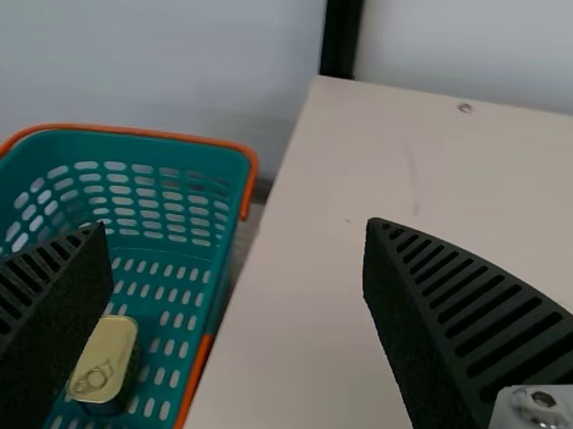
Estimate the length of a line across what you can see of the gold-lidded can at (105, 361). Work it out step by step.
Actual size ≈ 10.5 cm
Edge pixels: (93, 413), (116, 315)
Apparent size = sqrt((116 - 93)^2 + (413 - 315)^2) = 101 px
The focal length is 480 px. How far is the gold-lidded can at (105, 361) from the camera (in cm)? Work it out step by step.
Depth = focal length * actual size / apparent size = 480 * 10.5 / 101 = 49.9 cm
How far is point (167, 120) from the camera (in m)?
0.720
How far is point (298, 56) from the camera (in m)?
0.595
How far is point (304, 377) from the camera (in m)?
0.315
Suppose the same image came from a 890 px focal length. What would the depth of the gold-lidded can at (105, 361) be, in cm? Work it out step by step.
Depth = focal length * actual size / apparent size = 890 * 10.5 / 101 = 92.5 cm
